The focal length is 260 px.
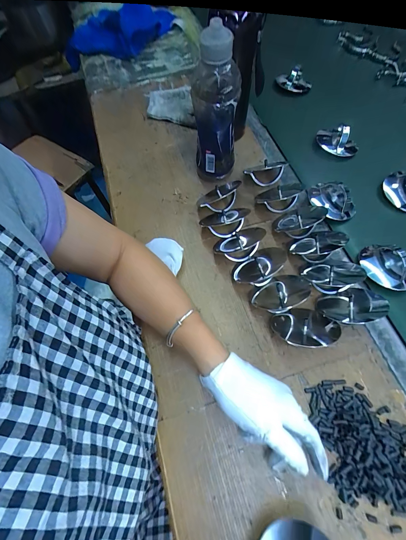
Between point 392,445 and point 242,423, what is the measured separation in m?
0.19

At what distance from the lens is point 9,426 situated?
6.01 inches

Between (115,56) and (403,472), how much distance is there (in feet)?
3.34

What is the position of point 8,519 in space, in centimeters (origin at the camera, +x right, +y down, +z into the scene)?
(-10.9, 14.0, 14.6)

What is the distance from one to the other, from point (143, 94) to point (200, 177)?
1.045 feet

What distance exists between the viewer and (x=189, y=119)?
0.56 meters

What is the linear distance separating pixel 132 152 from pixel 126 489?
553 millimetres

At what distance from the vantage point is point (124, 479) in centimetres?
23.2

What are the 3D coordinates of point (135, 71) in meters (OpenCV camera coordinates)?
(-0.180, -0.532, 0.697)

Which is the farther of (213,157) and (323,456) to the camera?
(213,157)

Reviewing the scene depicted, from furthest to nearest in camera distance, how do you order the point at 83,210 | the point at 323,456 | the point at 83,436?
the point at 83,210, the point at 323,456, the point at 83,436

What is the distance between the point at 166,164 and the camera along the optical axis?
525mm

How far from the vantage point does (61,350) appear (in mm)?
207

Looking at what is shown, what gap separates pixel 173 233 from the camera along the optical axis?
18.05 inches

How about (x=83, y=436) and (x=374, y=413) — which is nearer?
(x=83, y=436)

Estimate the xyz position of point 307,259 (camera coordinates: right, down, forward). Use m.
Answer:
(0.163, -0.016, 0.406)

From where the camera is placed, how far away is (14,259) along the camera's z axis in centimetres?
19.4

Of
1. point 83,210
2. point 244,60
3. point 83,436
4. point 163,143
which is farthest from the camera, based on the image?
point 163,143

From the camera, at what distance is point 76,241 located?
315mm

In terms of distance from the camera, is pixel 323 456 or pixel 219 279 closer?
pixel 323 456

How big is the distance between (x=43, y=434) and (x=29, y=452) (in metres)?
0.01

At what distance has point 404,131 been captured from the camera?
650 mm

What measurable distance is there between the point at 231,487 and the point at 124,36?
3.225ft
